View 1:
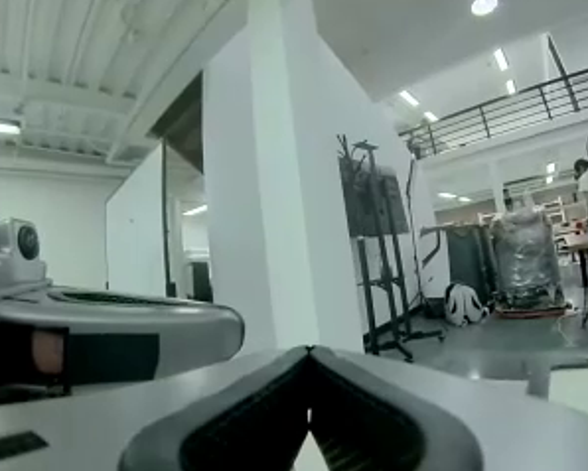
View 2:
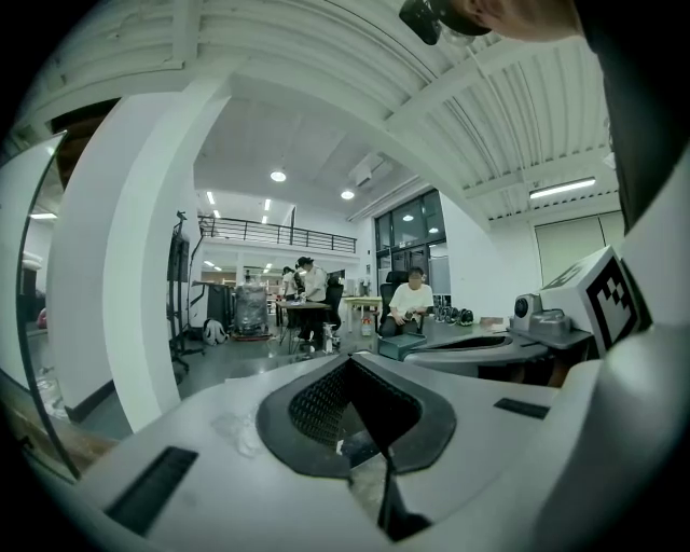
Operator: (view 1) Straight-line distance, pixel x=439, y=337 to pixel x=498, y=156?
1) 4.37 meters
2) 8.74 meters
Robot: 1
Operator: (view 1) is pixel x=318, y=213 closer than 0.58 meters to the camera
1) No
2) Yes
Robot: 1
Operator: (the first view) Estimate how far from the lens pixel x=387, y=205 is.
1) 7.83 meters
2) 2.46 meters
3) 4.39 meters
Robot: 2
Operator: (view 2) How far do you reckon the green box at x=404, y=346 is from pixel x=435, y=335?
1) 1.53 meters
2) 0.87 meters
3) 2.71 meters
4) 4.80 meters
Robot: 3
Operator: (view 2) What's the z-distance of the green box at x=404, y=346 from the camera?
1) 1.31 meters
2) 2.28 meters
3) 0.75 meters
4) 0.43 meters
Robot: 3
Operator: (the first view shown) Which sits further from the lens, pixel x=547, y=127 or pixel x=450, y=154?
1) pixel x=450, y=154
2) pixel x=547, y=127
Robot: 1
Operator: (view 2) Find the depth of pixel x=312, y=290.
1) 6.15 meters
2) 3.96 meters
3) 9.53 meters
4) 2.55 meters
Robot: 4
